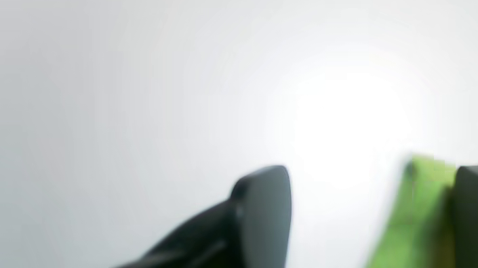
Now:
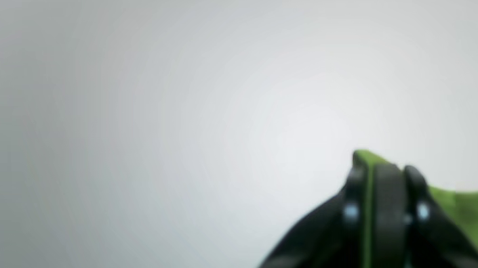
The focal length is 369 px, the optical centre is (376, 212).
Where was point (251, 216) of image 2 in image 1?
[356, 240]
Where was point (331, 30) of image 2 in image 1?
[449, 63]
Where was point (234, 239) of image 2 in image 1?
[338, 260]
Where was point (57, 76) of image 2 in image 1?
[187, 70]
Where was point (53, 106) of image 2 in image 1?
[181, 100]
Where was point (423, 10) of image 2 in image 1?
out of view
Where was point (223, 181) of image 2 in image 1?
[333, 201]
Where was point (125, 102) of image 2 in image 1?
[249, 107]
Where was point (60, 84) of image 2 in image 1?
[189, 79]
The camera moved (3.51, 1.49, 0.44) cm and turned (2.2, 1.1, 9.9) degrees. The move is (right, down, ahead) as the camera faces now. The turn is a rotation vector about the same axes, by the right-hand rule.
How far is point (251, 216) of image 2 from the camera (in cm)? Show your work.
Match in image 1: (356, 240)
Lens distortion: small
Without the rotation = (356, 240) rotated by (-2.2, -1.1, -9.9) degrees = (355, 258)
Disparity in x = 355 − 251 = 104 px
Pixels from centre = 355 − 376 = -21 px
Depth = (focal length × move right − pixels from centre × move ahead) / disparity = (369 × 3.51 − (-21) × 0.44) / 104 = (1295.19 − (-9.24)) / 104 = 1304.43 / 104 = 12.5 cm
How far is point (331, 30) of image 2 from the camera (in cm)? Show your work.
Match in image 1: (449, 63)
Lens distortion: small
Without the rotation = (449, 63) rotated by (-2.2, -1.1, -9.9) degrees = (416, 70)
Disparity in x = 416 − 331 = 85 px
Pixels from centre = 416 − 376 = 40 px
Depth = (focal length × move right − pixels from centre × move ahead) / disparity = (369 × 3.51 − 40 × 0.44) / 85 = (1295.19 − 17.6) / 85 = 1277.59 / 85 = 15.0 cm
